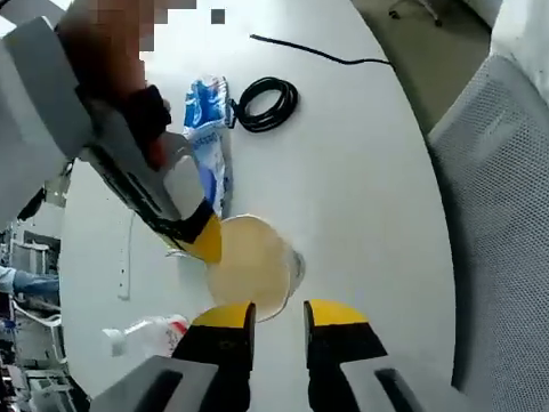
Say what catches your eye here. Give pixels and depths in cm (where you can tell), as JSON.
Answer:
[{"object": "cup", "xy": [250, 265], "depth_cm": 15.9}, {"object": "coiled cable", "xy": [266, 104]}]

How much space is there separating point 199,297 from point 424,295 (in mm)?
321

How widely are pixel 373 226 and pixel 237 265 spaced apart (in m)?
0.185

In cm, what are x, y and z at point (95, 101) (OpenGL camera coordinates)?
(-6.7, 3.8, -6.5)

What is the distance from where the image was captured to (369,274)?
264 millimetres

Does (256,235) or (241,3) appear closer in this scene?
(256,235)

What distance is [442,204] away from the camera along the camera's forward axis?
0.798 feet

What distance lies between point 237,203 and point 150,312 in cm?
28.3

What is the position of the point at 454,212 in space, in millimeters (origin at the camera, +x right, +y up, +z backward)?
(228, -11, -242)

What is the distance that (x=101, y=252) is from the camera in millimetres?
511

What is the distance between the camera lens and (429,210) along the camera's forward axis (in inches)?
9.79

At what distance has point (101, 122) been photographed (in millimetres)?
70

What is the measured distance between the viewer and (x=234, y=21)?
51.6 cm

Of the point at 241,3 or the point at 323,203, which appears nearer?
the point at 323,203

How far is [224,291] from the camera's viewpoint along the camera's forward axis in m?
0.163

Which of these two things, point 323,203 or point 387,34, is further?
point 387,34

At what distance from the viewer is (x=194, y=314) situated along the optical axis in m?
0.347

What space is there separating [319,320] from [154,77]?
0.797m
